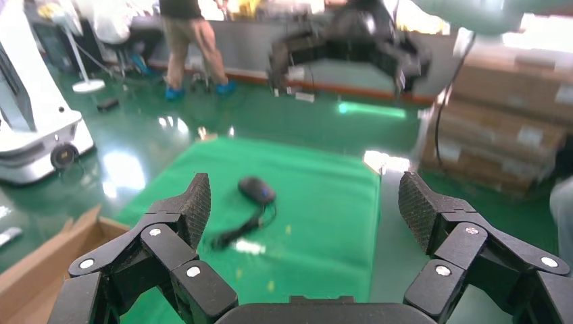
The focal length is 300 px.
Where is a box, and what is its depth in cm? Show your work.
Location: (526, 88)
Endpoints: (512, 110), (526, 61)
Span in the image = √((526 − 512)² + (110 − 61)²) = 51 px
True span ≈ 26.2 cm
Depth = focal length × true span / span in the image = 300 × 26.2 / 51 = 154.1 cm
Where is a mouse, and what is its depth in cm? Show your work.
Location: (255, 189)
Endpoints: (241, 179), (273, 200)
Span in the image = √((273 − 241)² + (200 − 179)²) = 38 px
True span ≈ 9.6 cm
Depth = focal length × true span / span in the image = 300 × 9.6 / 38 = 75.8 cm
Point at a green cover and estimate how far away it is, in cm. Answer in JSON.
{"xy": [315, 262], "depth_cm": 57.6}
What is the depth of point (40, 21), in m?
3.678
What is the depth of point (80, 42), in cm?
360.5
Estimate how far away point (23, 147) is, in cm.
184.9
